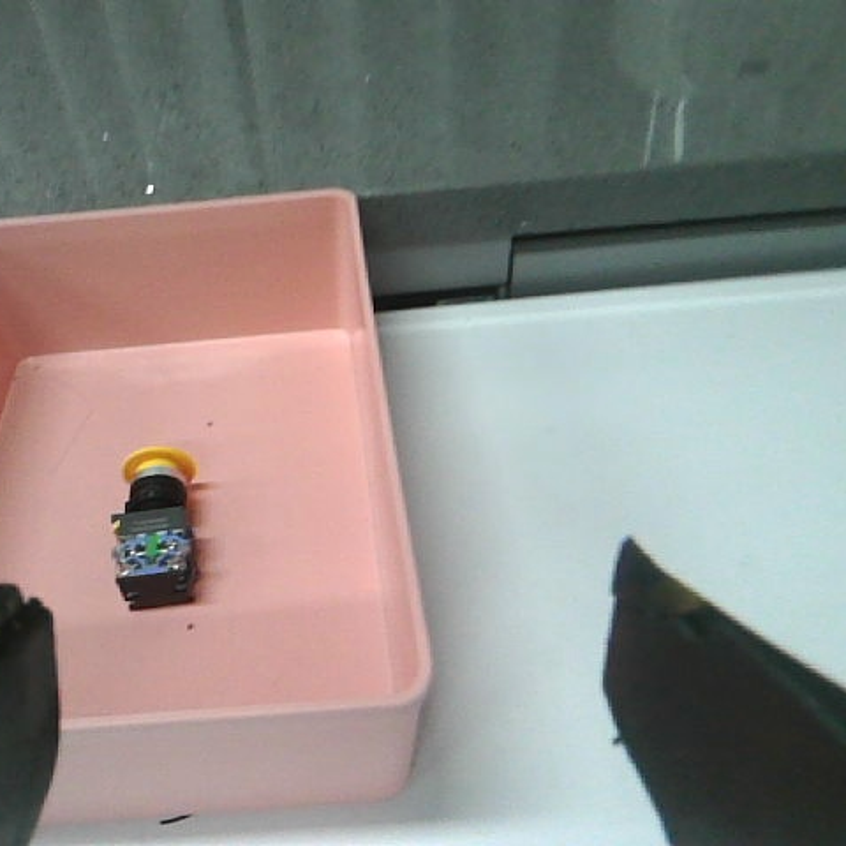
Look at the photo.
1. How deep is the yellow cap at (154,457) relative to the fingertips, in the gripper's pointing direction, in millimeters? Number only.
318
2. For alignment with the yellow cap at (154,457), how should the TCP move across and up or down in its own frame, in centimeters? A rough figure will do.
left by 9, down by 12
